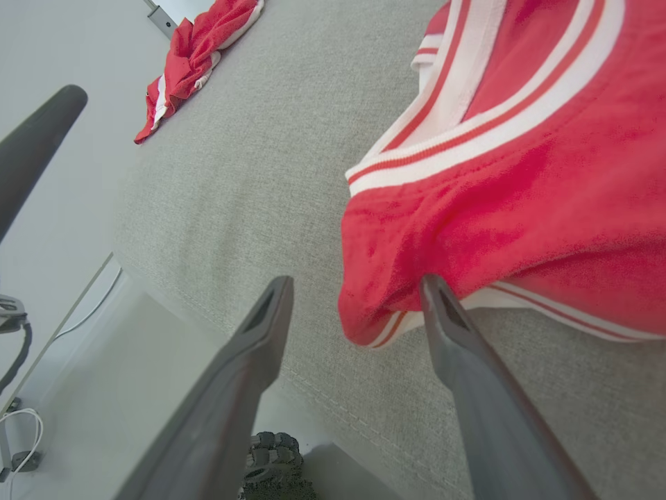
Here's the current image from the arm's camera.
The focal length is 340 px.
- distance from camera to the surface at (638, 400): 9 centimeters
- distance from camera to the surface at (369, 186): 12 centimeters
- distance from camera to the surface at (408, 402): 13 centimeters
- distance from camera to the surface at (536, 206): 10 centimeters
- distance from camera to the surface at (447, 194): 10 centimeters
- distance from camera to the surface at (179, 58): 43 centimeters
